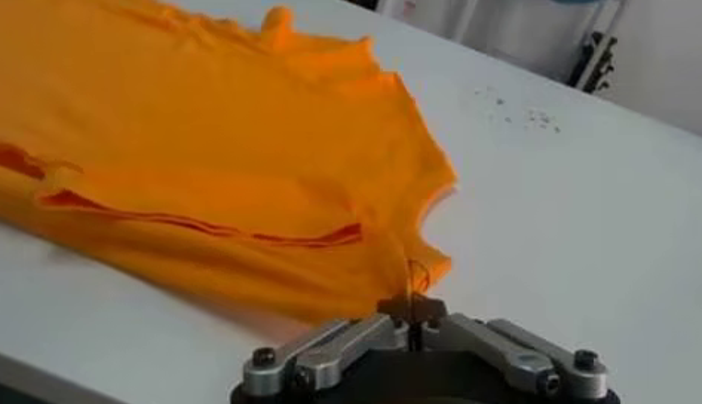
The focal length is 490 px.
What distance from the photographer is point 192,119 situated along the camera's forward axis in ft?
1.176

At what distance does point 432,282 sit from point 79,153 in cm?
22.5

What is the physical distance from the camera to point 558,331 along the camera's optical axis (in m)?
0.284

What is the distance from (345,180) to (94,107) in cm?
17.7

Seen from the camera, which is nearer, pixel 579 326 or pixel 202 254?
pixel 202 254

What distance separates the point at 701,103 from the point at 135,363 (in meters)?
2.198

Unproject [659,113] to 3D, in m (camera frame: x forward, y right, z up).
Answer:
(1.850, 1.242, 0.354)

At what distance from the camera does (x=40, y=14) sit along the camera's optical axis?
1.376ft

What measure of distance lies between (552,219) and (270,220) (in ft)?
0.738

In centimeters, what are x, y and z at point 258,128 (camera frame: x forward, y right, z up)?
(37.1, -6.9, 5.6)

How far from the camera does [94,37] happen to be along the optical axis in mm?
411

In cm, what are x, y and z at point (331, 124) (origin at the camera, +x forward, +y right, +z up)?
(40.0, -1.5, 6.4)

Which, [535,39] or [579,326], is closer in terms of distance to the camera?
[579,326]

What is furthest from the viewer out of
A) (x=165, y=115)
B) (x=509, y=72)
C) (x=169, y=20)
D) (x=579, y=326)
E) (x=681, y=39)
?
(x=681, y=39)

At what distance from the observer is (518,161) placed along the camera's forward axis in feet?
1.447

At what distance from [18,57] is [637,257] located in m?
0.489

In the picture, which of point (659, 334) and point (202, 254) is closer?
point (202, 254)

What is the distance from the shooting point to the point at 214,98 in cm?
38.6

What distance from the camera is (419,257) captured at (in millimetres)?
295

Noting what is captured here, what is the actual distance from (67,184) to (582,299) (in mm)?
315

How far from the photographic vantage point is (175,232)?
0.838 ft

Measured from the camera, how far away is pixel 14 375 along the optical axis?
0.669 feet

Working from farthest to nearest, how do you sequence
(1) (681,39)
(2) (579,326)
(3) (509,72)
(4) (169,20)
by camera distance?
1. (1) (681,39)
2. (3) (509,72)
3. (4) (169,20)
4. (2) (579,326)
